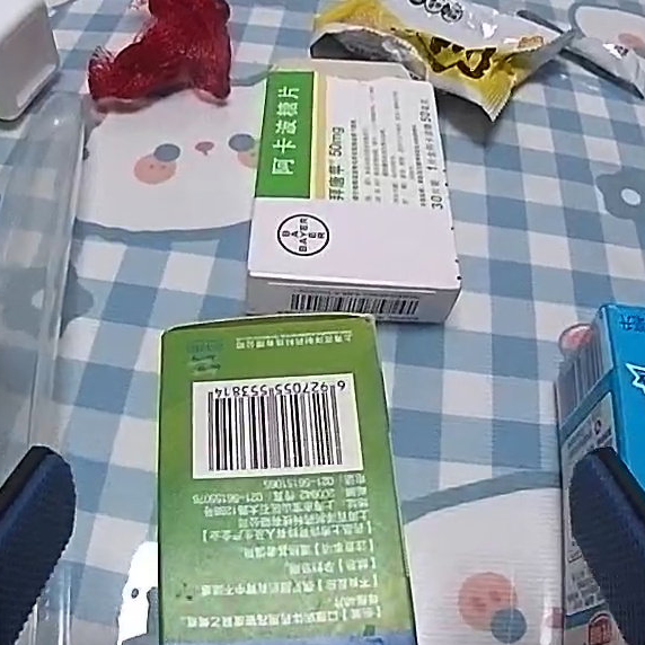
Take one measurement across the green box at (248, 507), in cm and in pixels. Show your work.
Physical size ~ 4.5 cm
Opposite edges: (159, 514), (396, 498)
Apparent size = sqrt((396 - 159)**2 + (514 - 498)**2) = 238 px
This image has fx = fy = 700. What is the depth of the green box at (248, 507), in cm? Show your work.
Distance = focal length * physical size / apparent size = 700 * 4.5 / 238 = 13.2 cm
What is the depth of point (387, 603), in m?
0.12
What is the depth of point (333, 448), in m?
0.13
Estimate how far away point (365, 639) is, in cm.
11.3
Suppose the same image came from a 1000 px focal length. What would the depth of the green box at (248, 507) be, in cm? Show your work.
Distance = focal length * physical size / apparent size = 1000 * 4.5 / 238 = 18.9 cm
